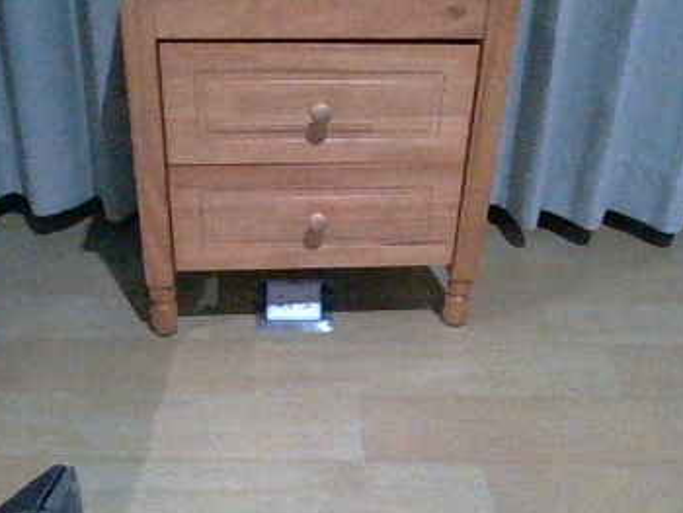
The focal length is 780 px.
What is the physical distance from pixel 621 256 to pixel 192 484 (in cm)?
87.7

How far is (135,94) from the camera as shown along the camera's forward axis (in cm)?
90.1

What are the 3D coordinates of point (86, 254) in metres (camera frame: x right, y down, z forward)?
(-0.427, -0.002, 1.299)

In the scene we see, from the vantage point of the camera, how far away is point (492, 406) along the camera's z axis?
97.9 centimetres

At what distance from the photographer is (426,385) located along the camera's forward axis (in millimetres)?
1012

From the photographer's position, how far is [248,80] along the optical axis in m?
0.915

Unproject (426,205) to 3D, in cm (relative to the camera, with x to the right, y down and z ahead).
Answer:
(10.7, -6.2, 100.0)

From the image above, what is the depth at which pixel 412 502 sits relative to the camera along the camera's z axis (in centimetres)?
81.5

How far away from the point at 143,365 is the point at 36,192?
0.392 meters

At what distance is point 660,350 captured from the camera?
1113mm

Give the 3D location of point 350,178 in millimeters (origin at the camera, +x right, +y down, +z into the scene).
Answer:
(10, -94, 974)

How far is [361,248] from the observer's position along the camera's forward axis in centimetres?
101.7

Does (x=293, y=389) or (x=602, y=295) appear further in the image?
(x=602, y=295)

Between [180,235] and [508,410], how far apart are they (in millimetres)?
466

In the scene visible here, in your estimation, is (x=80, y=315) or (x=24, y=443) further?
(x=80, y=315)

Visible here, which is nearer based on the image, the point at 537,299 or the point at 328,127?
the point at 328,127

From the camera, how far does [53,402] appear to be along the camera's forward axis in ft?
3.106

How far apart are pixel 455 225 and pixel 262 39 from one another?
0.332 metres

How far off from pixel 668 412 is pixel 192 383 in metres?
0.609

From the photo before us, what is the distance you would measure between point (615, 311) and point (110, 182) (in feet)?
2.705

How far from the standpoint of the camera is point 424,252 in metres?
1.031
